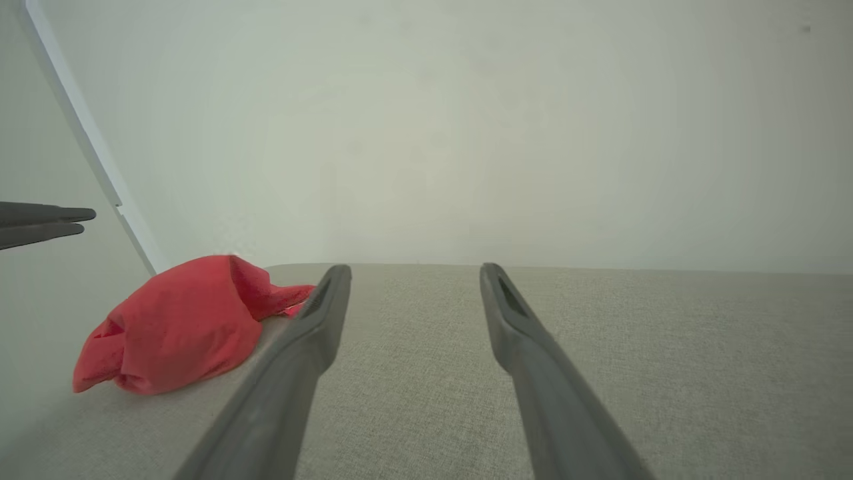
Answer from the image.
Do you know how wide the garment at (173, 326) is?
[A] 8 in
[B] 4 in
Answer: [B]
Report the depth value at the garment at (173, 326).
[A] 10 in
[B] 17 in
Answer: [A]
